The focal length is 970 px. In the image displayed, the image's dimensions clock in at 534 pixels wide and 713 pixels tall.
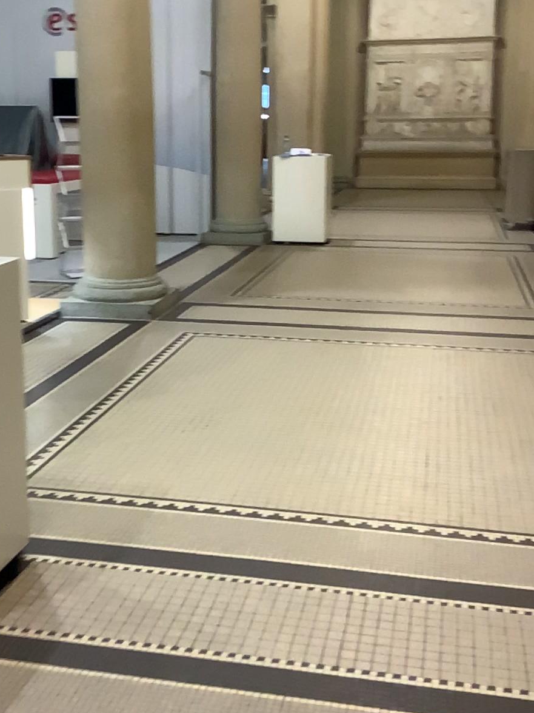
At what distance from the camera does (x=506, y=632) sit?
281 centimetres

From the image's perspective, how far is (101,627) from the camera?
278cm

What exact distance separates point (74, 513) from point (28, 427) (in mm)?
935

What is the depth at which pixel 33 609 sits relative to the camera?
113 inches

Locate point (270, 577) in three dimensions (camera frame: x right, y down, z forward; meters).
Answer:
(0.01, 0.69, 3.11)

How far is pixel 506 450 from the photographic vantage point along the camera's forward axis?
423 cm

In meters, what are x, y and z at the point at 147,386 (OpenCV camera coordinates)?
(-0.62, 0.15, 5.00)

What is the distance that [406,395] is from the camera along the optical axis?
4.94m

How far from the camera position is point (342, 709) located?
244 cm

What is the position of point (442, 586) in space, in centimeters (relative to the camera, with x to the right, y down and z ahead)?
(54, 71, 307)

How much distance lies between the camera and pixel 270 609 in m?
2.91

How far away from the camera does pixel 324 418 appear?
4612 millimetres

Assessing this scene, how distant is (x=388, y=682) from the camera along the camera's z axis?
2.55 metres
